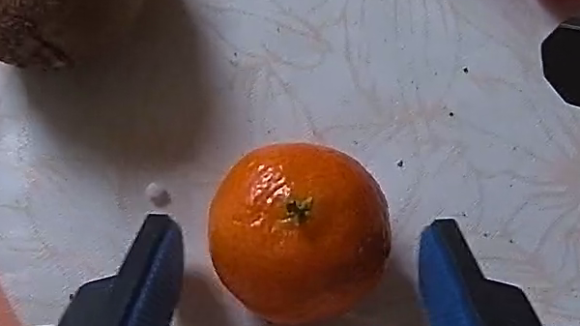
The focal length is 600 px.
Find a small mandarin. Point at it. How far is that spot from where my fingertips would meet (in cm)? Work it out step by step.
Where the fingertips would meet: at (301, 235), depth ≈ 13.1 cm
Small mandarin: at (299, 231), depth ≈ 10.2 cm
Ahead = object depth − fingertip depth = 10.2 − 13.1 = -2.9 cm
Right of the fingertips ≈ 0.0 cm
Down from the fingertips ≈ -0.8 cm
Total distance = √(ahead² + right² + down²) = √((-2.9)² + 0.0² + (-0.8)²) = 3.0 cm
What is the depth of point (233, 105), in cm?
14.5
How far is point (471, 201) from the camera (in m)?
0.14
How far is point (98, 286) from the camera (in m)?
0.09
